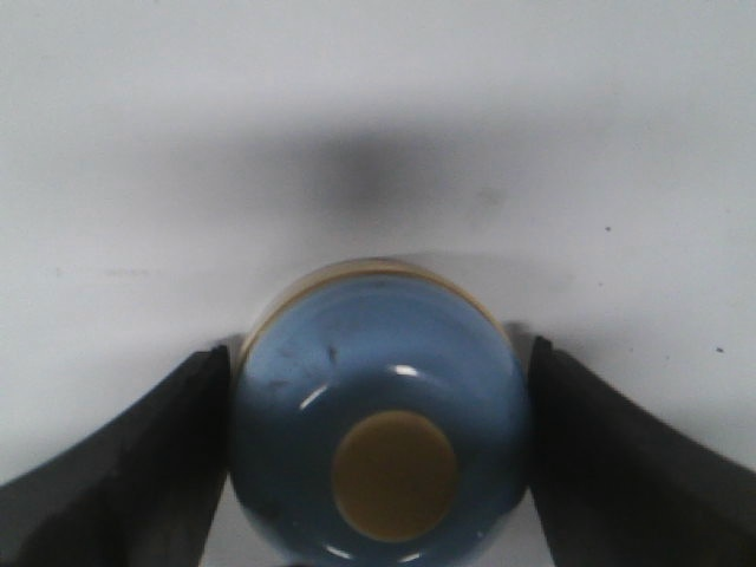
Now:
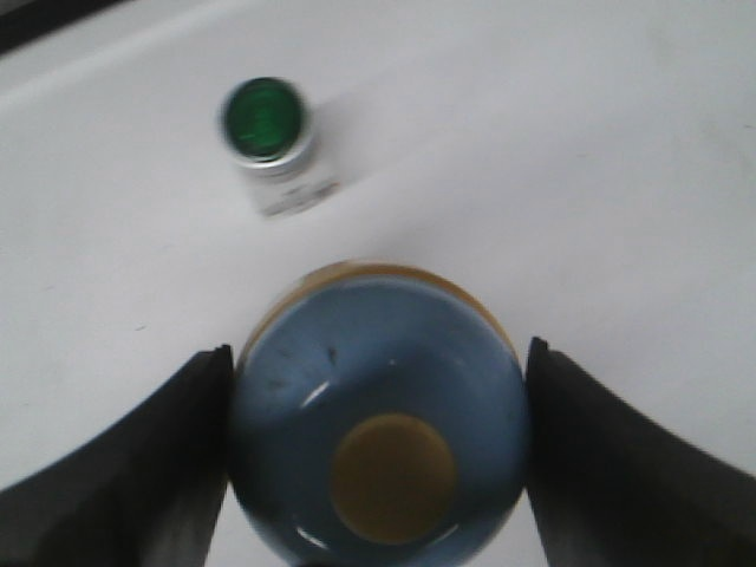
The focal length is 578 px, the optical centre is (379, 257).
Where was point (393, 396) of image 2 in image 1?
moved
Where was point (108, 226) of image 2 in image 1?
[733, 166]
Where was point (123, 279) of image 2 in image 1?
[725, 261]
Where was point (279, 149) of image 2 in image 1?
out of view
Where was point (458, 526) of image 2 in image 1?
on the gripper
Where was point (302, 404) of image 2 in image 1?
moved
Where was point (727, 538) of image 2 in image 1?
on the gripper
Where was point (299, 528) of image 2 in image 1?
moved
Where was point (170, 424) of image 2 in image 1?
on the gripper
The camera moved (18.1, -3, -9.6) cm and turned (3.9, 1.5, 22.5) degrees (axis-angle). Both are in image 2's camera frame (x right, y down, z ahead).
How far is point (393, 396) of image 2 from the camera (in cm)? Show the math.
In image 1: it moved, so can't triangulate
Estimated depth: about 9.2 cm
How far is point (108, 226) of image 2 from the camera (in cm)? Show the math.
In image 1: (733, 166)
Lens distortion: small
Without the rotation = (733, 166) rotated by (-3.9, -1.5, -22.5) degrees = (655, 85)
Parallax in x = 655 - 108 = 547 px
Pixels from centre = 655 - 379 = 276 px
Depth = (focal length * move right - pixels from centre * move ahead) / parallax = (578 * 18.1 - 276 * (-9.6)) / 547 = (10461.8 - (-2649.6)) / 547 = 13111.4 / 547 = 24.0 cm
